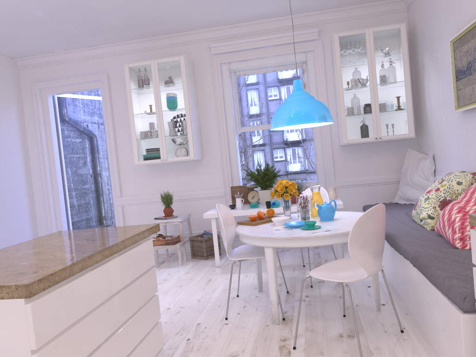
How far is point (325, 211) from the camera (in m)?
3.203
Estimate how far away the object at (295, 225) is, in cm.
312.4
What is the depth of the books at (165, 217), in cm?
523.3
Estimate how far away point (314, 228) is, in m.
2.974
